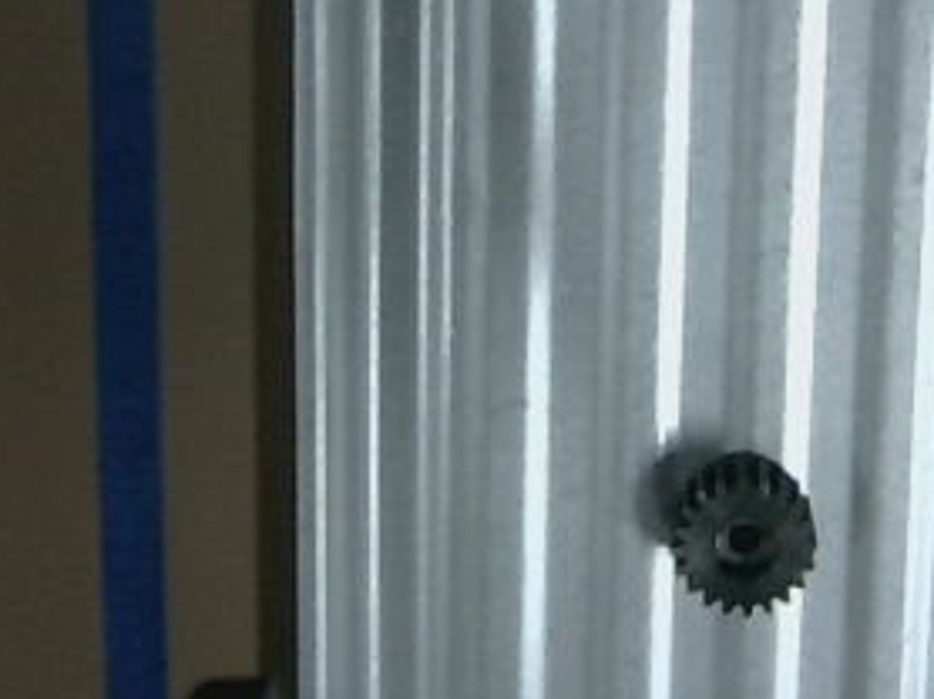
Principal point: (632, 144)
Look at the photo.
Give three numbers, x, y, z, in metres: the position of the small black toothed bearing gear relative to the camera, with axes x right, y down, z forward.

0.016, 0.059, 0.237

